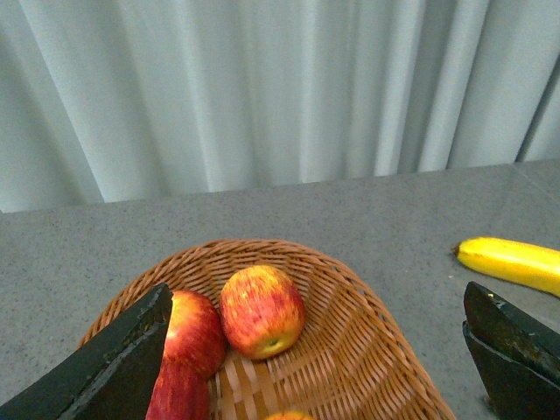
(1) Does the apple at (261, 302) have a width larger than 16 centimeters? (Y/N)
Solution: N
